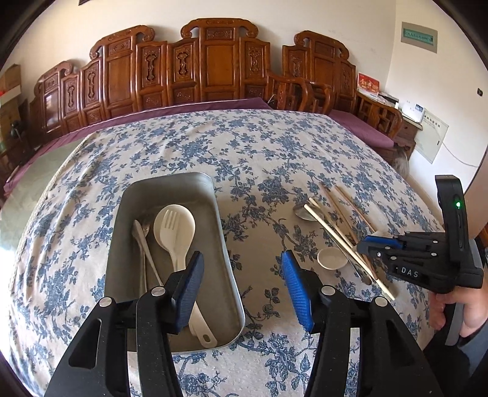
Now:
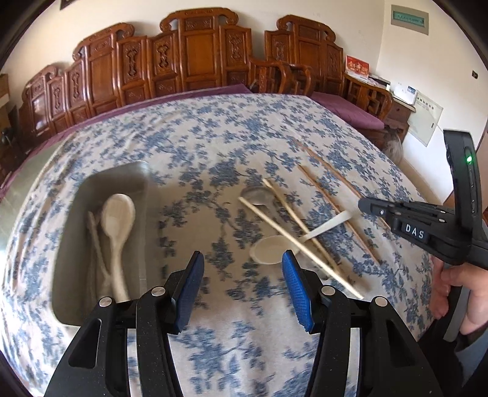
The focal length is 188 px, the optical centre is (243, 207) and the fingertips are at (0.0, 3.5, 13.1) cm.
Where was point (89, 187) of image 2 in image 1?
[134, 195]
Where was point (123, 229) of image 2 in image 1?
[183, 241]
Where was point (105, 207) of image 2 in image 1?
[159, 217]
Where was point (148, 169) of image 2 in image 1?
[208, 182]
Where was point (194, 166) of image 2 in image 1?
[242, 181]
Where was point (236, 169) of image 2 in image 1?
[283, 187]
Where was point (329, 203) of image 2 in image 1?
[364, 221]
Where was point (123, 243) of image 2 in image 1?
[185, 257]
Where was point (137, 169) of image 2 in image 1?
[194, 181]
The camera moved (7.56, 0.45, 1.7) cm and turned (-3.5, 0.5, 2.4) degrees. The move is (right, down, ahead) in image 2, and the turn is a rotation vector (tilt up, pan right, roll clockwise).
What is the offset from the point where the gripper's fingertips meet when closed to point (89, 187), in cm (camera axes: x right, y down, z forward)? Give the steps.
Same point in image 1: (134, 195)
Lens distortion: too large to triangulate
Depth ≈ 20.7 cm
Right of the camera ≈ -22.8 cm
Down from the camera ≈ -2.9 cm
From the fingertips = (right, down, depth) - fingertips = (-22.8, -2.9, 20.7) - (0.0, 3.5, 13.1) = (-22.8, -6.4, 7.6) cm
Would the fingertips close on that exact spot? no
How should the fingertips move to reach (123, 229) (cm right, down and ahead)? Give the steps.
Same point in image 1: (183, 241)
Lens distortion: too large to triangulate
Depth ≈ 19.3 cm
Right of the camera ≈ -14.5 cm
Down from the camera ≈ 2.6 cm
From the fingertips = (right, down, depth) - fingertips = (-14.5, 2.6, 19.3) - (0.0, 3.5, 13.1) = (-14.5, -0.9, 6.2) cm
Would the fingertips close on that exact spot? no
